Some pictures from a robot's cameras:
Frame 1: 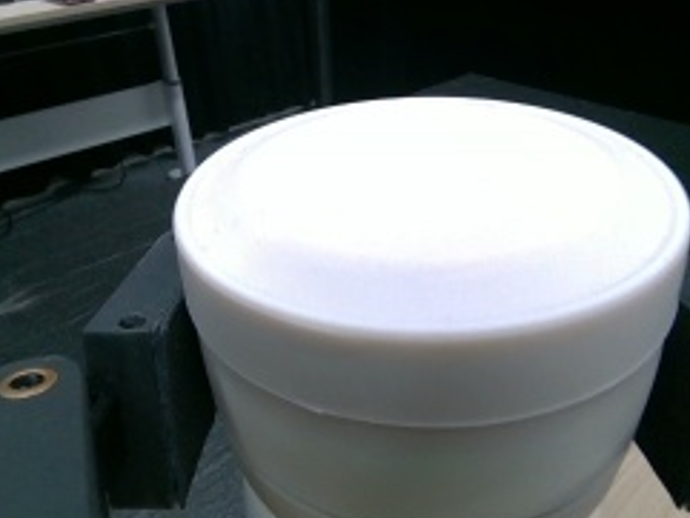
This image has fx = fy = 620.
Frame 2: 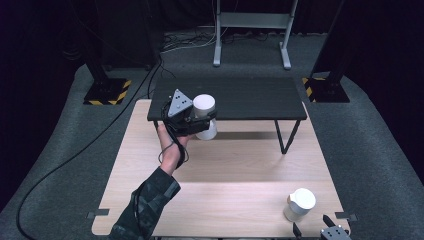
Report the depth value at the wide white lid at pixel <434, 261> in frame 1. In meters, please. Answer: 0.06m
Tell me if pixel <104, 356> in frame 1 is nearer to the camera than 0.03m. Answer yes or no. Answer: no
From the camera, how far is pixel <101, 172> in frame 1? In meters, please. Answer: 2.04m
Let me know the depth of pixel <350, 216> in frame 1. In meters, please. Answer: 0.07m
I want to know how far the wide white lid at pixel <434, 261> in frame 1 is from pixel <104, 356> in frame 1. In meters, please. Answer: 0.04m
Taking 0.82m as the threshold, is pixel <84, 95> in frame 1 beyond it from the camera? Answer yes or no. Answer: yes
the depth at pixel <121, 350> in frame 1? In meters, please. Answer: 0.07m
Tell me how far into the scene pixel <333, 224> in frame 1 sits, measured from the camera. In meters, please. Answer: 0.07m
